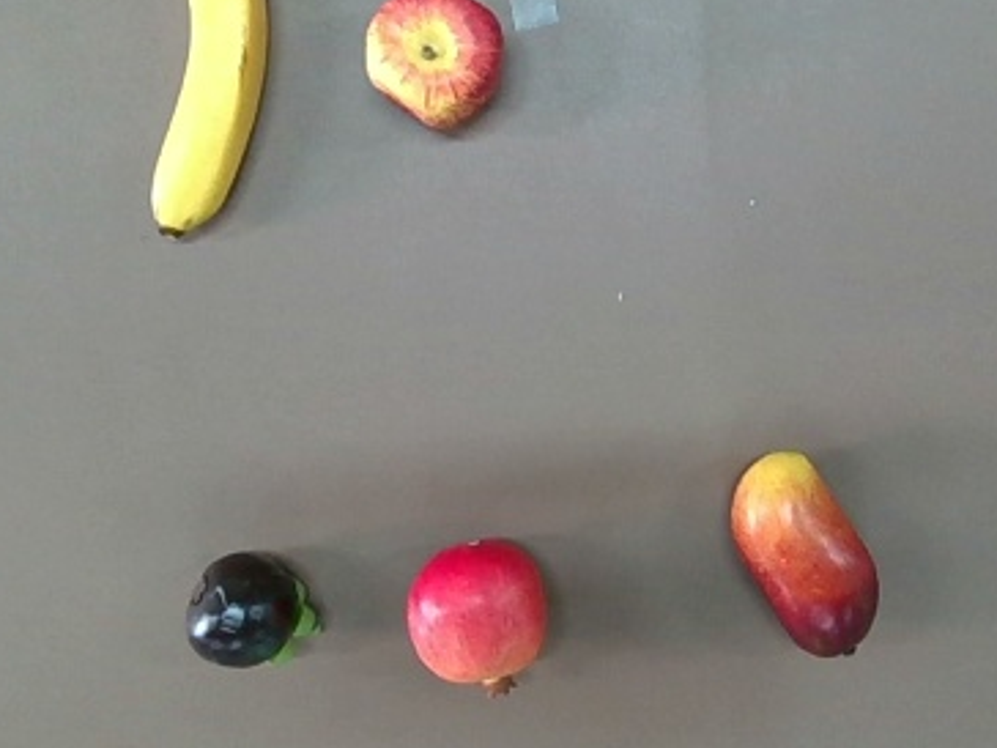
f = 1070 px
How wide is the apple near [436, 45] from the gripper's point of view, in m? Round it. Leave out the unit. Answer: 0.07
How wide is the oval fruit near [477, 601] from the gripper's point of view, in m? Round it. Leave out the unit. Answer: 0.07
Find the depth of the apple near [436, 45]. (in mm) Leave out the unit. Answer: 523
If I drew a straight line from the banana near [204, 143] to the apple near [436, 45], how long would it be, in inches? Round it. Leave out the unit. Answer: 5
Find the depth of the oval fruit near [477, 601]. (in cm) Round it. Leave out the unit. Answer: 56
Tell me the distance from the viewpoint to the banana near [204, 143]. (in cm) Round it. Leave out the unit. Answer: 55
